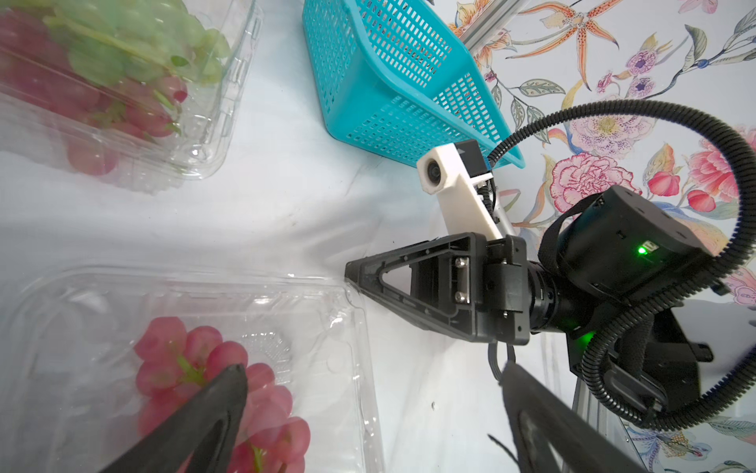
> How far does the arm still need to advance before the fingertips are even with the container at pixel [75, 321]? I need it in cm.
2.9 cm
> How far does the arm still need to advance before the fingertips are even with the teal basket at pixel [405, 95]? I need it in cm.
18.2 cm
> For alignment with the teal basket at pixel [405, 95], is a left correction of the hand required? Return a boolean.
False
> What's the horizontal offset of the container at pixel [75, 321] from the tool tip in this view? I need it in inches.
Left: 5.4 in
